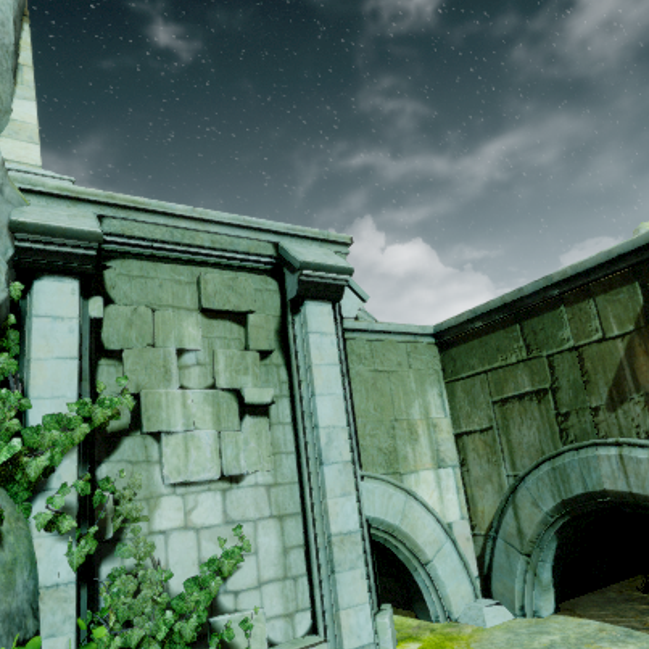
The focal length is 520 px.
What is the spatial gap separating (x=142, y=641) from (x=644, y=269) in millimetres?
7381

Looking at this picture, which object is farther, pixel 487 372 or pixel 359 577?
pixel 487 372

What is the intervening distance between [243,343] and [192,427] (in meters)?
1.45

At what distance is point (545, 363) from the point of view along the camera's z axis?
7.76m

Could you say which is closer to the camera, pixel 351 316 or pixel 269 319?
pixel 269 319

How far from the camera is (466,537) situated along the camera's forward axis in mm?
8635

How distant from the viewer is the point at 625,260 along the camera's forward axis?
681 cm

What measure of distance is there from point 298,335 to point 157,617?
12.9ft

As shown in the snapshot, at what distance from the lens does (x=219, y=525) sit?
630cm

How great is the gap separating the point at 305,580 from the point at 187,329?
3.67m

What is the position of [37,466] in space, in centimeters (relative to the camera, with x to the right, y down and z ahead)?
(-284, 141, 499)

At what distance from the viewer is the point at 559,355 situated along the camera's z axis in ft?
24.9

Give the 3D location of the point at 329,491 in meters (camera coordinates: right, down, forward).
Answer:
(0.06, 2.25, 6.80)

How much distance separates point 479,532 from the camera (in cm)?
857

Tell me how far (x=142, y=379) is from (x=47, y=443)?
4.62 feet

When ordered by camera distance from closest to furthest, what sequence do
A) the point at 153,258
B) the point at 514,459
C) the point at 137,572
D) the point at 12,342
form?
1. the point at 12,342
2. the point at 137,572
3. the point at 153,258
4. the point at 514,459

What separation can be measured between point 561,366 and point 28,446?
6914mm

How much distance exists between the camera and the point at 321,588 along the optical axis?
6534 mm

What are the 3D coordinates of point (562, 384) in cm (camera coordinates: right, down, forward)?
(344, 88, 750)

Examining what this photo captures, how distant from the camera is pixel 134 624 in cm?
539

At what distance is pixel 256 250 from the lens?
762 centimetres

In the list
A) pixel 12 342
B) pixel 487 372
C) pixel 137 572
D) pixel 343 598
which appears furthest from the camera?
pixel 487 372

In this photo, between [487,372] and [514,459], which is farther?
[487,372]
